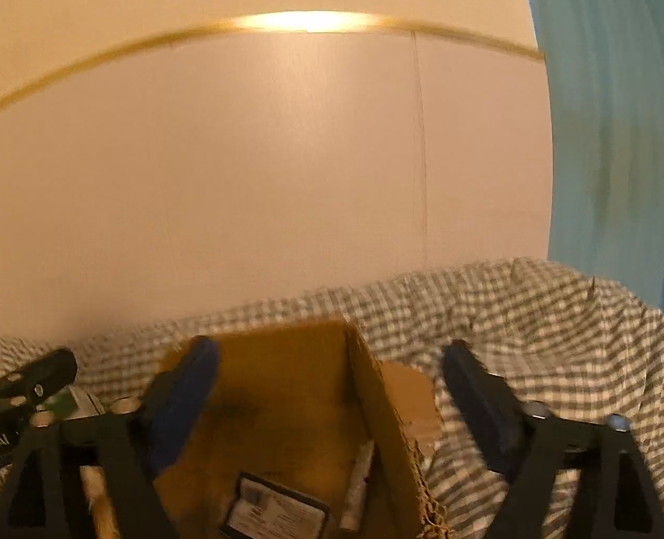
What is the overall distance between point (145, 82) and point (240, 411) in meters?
0.475

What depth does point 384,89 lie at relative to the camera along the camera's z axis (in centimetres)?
42.8

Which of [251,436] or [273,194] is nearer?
[251,436]

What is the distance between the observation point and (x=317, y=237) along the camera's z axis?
48.6cm

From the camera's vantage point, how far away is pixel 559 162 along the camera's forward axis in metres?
0.601

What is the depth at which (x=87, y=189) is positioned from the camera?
0.379 m

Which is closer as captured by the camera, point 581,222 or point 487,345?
point 487,345

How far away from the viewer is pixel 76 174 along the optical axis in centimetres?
36.5

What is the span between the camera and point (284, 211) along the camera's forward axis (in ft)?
1.518

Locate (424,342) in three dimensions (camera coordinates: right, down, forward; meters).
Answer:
(0.118, 0.095, 0.397)

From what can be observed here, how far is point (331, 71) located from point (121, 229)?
1.288 feet

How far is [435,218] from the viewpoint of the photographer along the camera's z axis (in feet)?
1.697

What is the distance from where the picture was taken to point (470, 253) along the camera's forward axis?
0.556 m

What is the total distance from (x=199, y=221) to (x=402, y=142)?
1.073 feet

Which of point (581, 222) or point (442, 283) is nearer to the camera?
point (442, 283)

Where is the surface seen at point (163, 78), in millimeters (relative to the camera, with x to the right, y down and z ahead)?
(-241, -268, 356)

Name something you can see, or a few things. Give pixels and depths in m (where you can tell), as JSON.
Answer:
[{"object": "open cardboard box", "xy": [278, 363], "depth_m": 0.365}, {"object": "teal curtain", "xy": [621, 109]}, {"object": "green-and-white checked cloth", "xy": [542, 320], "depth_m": 0.341}, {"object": "white label", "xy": [278, 520], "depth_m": 0.218}, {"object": "white tube", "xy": [358, 488], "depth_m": 0.261}]

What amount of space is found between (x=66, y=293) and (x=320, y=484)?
49.7cm
